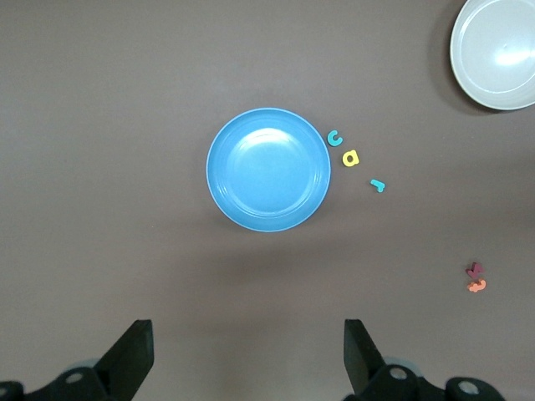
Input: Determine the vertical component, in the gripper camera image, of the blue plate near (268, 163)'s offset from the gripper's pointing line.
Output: up: 0.097 m
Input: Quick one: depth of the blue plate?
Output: 0.533 m
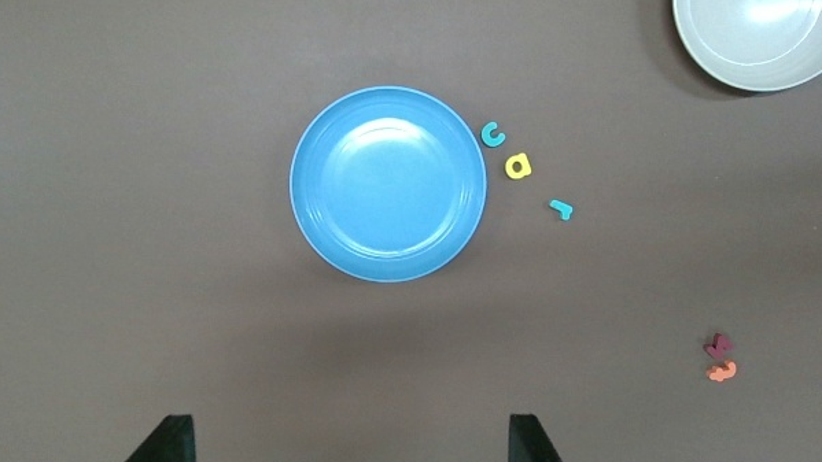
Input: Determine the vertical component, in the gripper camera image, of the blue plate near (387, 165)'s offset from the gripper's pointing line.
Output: up: 0.090 m
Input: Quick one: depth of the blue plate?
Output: 0.552 m
